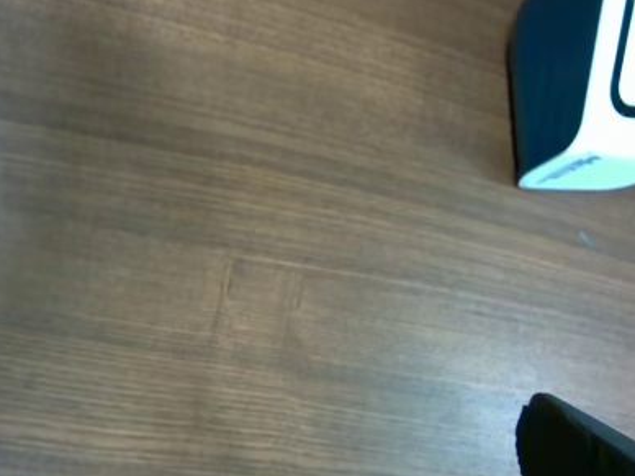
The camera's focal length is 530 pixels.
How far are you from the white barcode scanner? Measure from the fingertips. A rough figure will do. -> 27 centimetres
